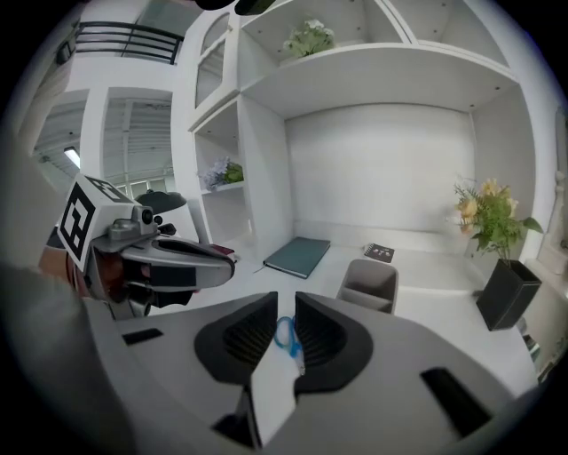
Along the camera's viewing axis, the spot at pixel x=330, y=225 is 19.8 inches out.
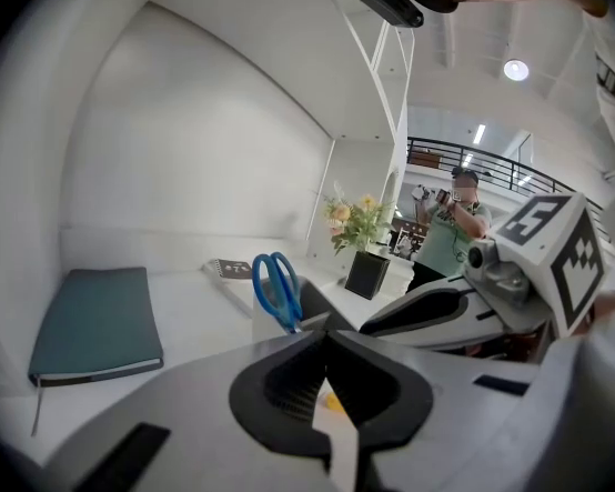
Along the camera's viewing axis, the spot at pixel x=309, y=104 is 16.6 inches out.
